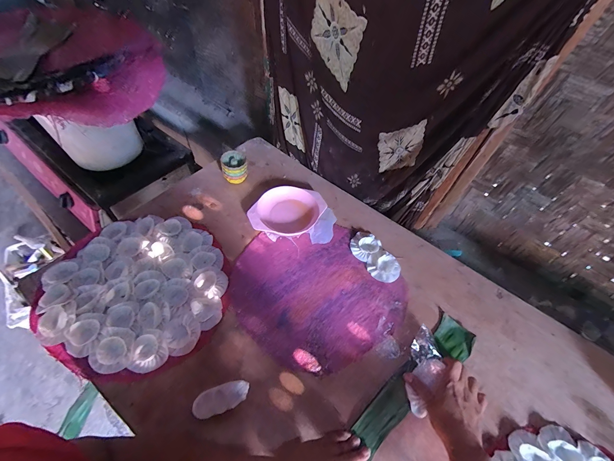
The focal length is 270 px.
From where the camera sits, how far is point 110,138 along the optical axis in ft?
2.38

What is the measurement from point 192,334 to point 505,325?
0.62m

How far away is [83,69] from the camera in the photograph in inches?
21.99

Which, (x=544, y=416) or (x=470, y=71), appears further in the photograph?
(x=544, y=416)

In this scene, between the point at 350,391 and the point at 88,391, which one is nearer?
the point at 350,391

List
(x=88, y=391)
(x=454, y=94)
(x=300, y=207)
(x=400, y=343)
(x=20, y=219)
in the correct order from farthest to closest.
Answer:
(x=20, y=219), (x=88, y=391), (x=300, y=207), (x=400, y=343), (x=454, y=94)

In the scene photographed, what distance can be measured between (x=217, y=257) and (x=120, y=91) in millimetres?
418

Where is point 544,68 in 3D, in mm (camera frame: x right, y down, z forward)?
(336, -229, 386)

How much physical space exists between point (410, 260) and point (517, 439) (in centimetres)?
34.8

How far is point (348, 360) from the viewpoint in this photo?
0.50 metres

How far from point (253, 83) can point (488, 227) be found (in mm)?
886

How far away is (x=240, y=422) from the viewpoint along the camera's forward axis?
0.44 m

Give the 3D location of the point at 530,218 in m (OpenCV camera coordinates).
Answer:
(0.536, -0.029, 0.655)

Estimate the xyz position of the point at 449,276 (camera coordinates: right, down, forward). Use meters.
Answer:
(0.323, 0.105, 0.619)

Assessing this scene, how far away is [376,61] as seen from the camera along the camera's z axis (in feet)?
1.66

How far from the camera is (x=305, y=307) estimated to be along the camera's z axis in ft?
1.81

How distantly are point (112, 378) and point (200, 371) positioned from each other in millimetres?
139

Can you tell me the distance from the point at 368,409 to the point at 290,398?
0.13m

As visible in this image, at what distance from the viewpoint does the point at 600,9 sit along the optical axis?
0.34 metres

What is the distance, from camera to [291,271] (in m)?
0.59

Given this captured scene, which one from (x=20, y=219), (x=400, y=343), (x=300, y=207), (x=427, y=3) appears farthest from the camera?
(x=20, y=219)

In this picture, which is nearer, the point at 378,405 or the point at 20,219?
the point at 378,405

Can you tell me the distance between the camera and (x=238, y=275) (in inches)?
22.69
